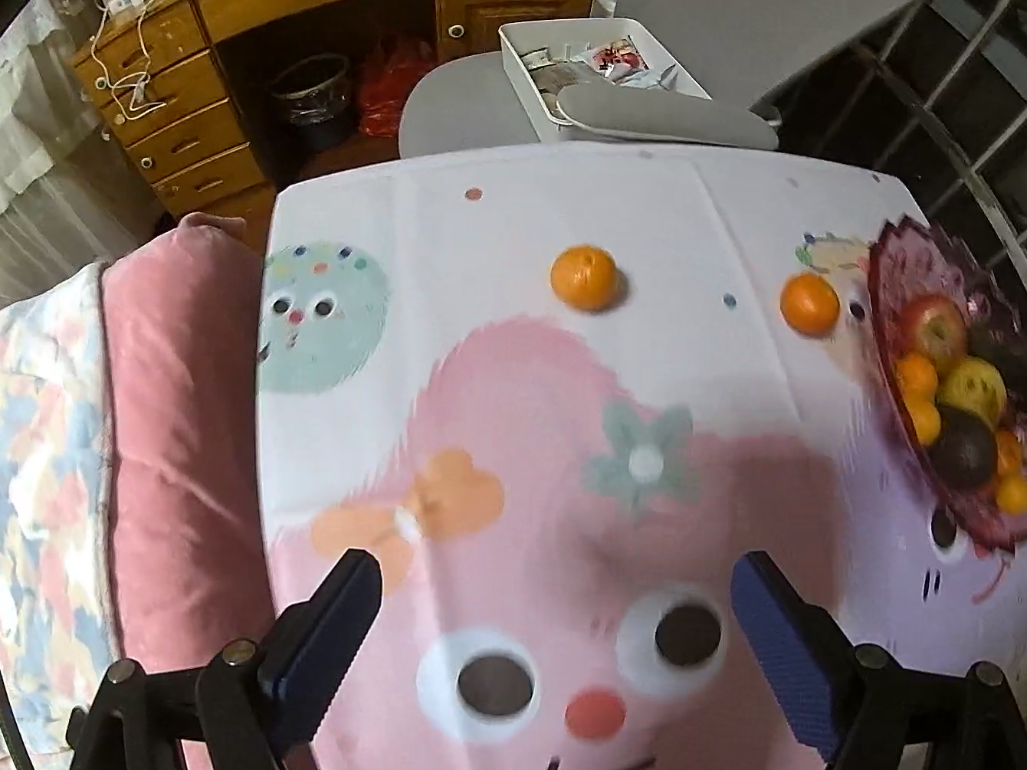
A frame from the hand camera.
Input: How far does the camera sit from the white tray? [centimetres]
Output: 58.5
Input: 9 cm wide hole, the orange @ (585, 273) pass or not
Output: yes
Input: Need depth of the yellow fruit @ (917, 374) from the camera. [centimetres]
Output: 26.4
Input: Estimate, in the real 3D scene, the distance from the white tray @ (534, 34) to the apple @ (930, 322). [centimetres]
Output: 73.3
Input: If you stretched a string from the orange @ (585, 273) straight to the yellow fruit @ (917, 374), how long would it be? [centimetres]
Output: 25.1
